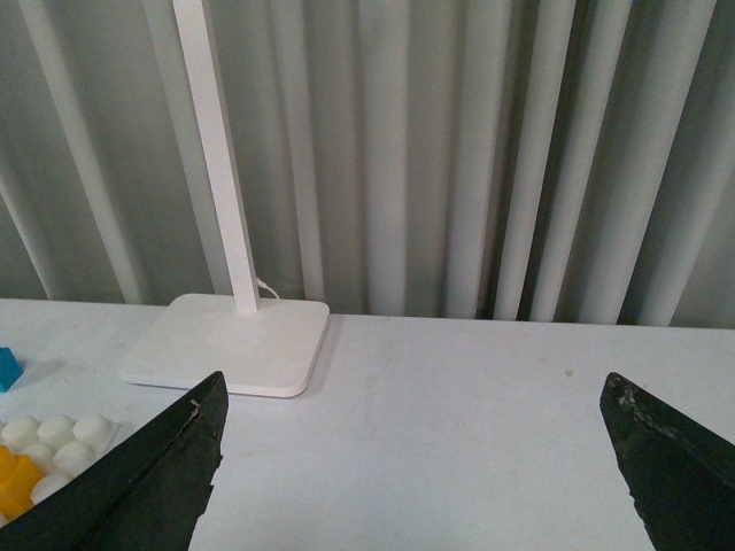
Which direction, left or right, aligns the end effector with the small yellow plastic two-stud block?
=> left
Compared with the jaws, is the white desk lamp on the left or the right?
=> left
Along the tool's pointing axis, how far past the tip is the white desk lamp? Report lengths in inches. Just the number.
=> 13.4
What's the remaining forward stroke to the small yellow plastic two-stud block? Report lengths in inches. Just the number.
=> 6.0
